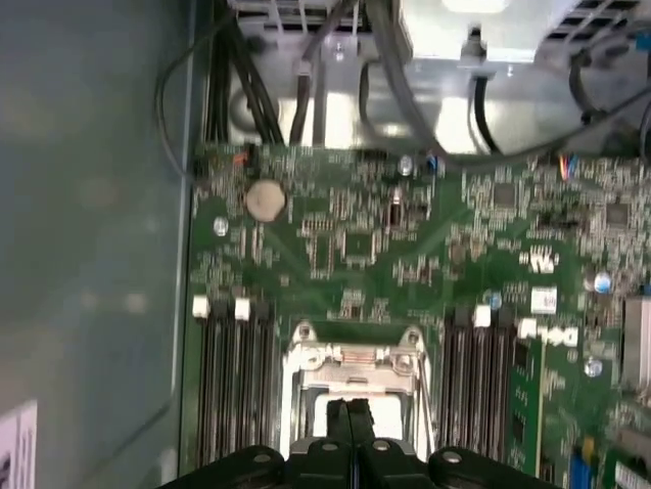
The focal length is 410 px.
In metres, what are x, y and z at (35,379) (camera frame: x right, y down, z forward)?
(-0.078, 0.036, 0.107)

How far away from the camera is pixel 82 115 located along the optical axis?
0.397 ft

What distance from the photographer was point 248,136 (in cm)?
23.0

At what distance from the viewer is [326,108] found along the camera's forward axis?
0.744 ft

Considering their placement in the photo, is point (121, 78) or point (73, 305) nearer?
point (73, 305)

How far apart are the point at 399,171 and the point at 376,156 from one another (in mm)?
14

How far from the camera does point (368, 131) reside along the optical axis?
225 mm

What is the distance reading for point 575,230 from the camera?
208mm

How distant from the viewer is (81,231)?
123 millimetres

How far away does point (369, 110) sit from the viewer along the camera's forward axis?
0.226 meters

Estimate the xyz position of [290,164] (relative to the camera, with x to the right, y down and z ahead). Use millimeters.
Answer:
(-18, -42, 212)

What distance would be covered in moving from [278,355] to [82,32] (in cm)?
15.7

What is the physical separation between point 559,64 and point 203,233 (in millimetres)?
216

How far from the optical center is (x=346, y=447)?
105mm

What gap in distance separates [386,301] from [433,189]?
6.2cm

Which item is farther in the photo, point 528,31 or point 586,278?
point 586,278

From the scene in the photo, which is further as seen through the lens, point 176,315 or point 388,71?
point 176,315
